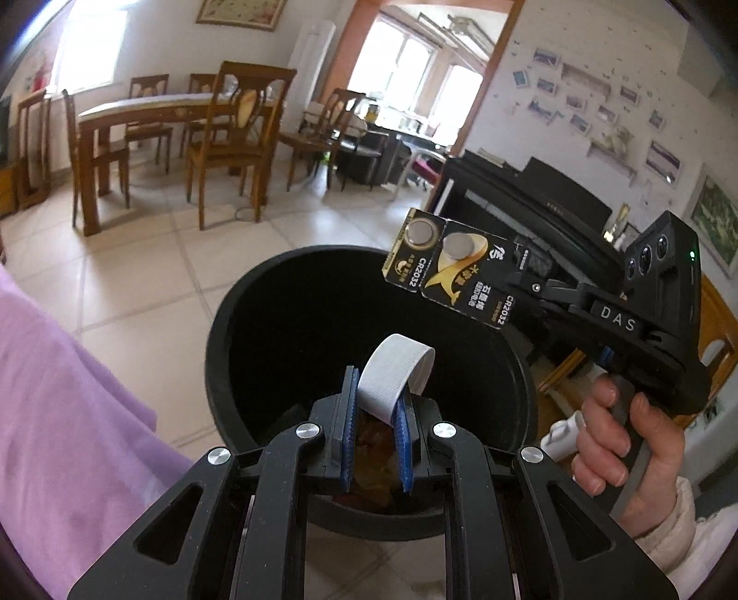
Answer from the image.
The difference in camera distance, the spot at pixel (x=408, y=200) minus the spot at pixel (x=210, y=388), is two hundred eighty-six centimetres.
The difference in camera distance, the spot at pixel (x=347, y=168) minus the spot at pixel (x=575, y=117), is one hundred thirty-seven centimetres.
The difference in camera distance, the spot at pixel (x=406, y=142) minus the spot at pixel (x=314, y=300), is two hundred fifty-four centimetres.
